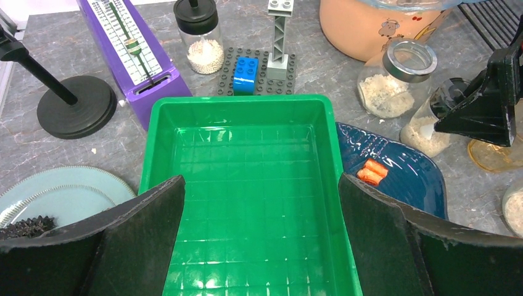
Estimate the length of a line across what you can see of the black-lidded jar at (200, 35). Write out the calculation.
Physical span: about 5.9 cm
Endpoints: (182, 39), (220, 32)
Apparent span = sqrt((220 - 182)^2 + (39 - 32)^2) = 39 px
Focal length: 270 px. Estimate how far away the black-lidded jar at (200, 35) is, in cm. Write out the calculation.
Depth = focal length * physical span / apparent span = 270 * 5.9 / 39 = 40.8 cm
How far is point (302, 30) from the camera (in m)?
0.520
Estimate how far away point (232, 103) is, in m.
0.370
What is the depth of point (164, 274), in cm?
11.7
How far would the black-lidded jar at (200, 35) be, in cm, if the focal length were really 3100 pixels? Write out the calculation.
Depth = focal length * physical span / apparent span = 3100 * 5.9 / 39 = 469.0 cm
